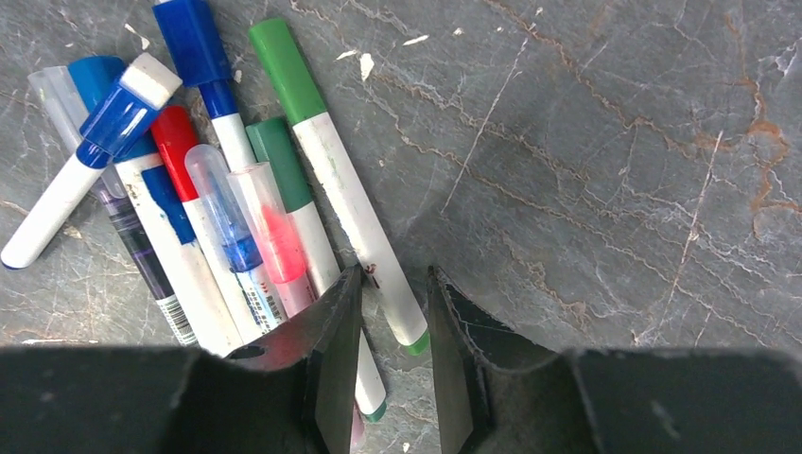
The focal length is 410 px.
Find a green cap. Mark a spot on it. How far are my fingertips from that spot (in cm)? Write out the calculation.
Where the fingertips would meet: at (394, 274), depth ≈ 15.0 cm
Green cap: at (271, 40), depth ≈ 12.1 cm
Forward = object depth - fingertip depth = 12.1 - 15.0 = -2.9 cm
Right of the fingertips ≈ -3.6 cm
Down from the fingertips ≈ -7.3 cm
Total distance = sqrt(forward^2 + right^2 + down^2) = sqrt((-2.9)^2 + (-3.6)^2 + (-7.3)^2) = 8.6 cm
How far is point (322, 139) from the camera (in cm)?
13.0
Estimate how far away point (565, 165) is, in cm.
13.7
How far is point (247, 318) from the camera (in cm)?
15.1
